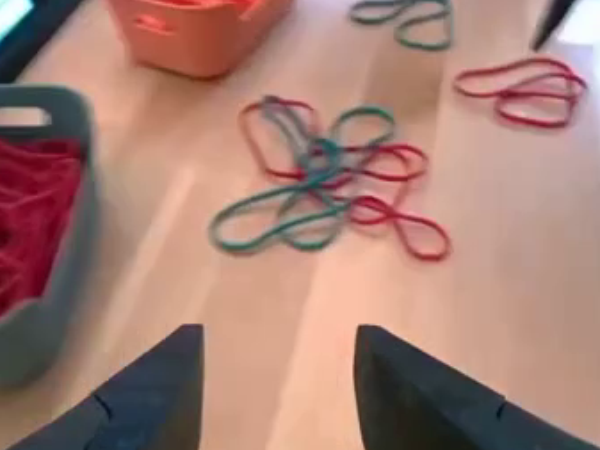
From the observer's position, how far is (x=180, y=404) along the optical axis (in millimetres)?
77

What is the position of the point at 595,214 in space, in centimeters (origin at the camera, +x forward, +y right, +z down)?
(32.6, 15.5, -0.5)

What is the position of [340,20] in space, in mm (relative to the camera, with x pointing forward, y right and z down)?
(444, 29, -152)

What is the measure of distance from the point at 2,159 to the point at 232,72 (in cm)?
17.1

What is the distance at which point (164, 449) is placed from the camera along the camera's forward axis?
0.225 ft

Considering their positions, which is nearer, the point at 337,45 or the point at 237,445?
the point at 237,445

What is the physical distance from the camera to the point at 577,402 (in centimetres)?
25.6

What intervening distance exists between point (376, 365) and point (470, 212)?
0.25 m

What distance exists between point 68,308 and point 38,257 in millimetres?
28

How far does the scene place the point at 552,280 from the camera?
29.7 centimetres

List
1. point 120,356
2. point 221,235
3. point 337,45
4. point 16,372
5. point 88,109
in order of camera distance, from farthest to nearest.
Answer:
point 337,45, point 221,235, point 88,109, point 120,356, point 16,372

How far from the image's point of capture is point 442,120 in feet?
1.22

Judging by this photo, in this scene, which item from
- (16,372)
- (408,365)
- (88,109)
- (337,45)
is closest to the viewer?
(408,365)

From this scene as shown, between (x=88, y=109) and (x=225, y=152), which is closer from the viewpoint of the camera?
(x=88, y=109)

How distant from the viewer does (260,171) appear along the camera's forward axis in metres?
0.34

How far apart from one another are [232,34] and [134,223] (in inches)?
5.64

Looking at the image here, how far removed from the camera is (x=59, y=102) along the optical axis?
0.29 metres

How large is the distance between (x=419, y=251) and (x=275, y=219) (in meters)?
0.08

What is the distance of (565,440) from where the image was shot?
2.65 inches

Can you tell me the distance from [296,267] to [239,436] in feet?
0.30

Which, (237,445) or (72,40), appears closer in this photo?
(237,445)

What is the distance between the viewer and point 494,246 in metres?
0.31

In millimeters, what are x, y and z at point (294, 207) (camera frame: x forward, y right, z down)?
(323, -4, -10)
